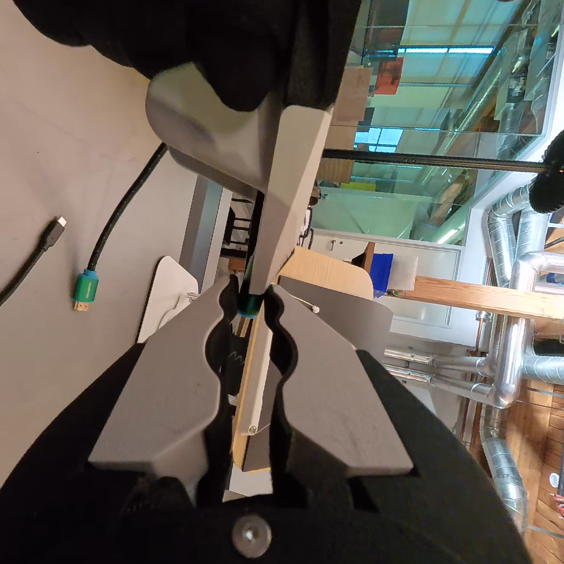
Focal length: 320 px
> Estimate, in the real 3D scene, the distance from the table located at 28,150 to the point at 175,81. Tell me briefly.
Around 0.213 m, point to point.
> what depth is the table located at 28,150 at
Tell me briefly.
Approximately 0.241 m.
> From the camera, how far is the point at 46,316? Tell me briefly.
Estimated at 0.268 m.
